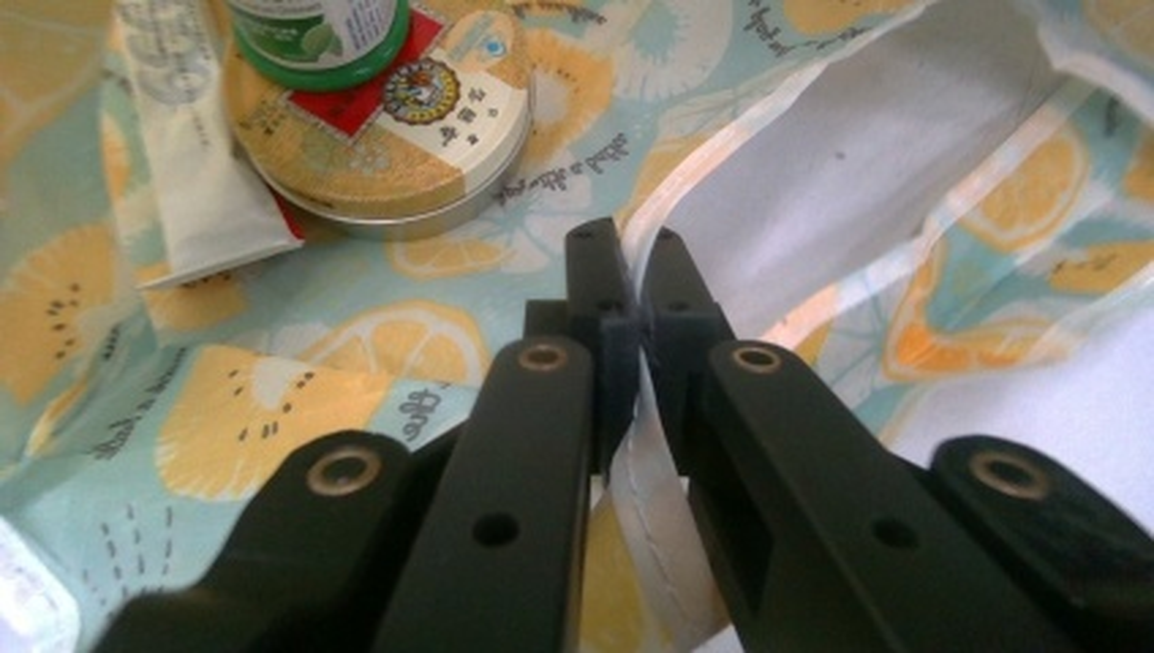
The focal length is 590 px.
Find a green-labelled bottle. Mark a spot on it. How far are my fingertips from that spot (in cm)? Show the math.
Where the fingertips would meet: pixel (603, 301), depth: about 10.8 cm
Green-labelled bottle: pixel (319, 36), depth: about 11.8 cm
Forward = object depth - fingertip depth = 11.8 - 10.8 = 1.0 cm
Right of the fingertips: about -5.7 cm
Down from the fingertips: about -5.4 cm
Distance = sqrt(forward^2 + right^2 + down^2) = sqrt(1.0^2 + (-5.7)^2 + (-5.4)^2) = 7.9 cm
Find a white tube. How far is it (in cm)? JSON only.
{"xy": [183, 151], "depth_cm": 13.6}
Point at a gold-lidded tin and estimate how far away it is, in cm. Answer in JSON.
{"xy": [396, 129], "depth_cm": 13.2}
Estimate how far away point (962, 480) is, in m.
0.060
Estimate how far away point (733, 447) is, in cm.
6.9
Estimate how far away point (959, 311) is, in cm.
14.4
